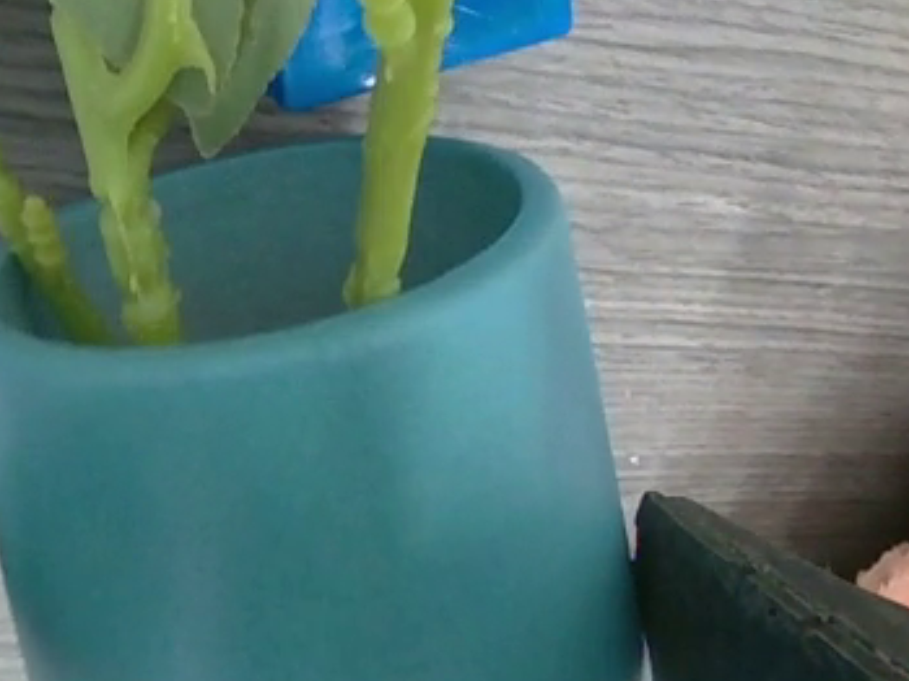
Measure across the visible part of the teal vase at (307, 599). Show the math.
True size ≈ 6.8 cm
Opposite edges: (23, 653), (626, 540)
Size in pixels = √((626 − 23)² + (653 − 540)²) = 613 px
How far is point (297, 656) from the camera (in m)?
0.106
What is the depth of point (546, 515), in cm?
11.4
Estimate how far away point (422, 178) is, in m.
0.142
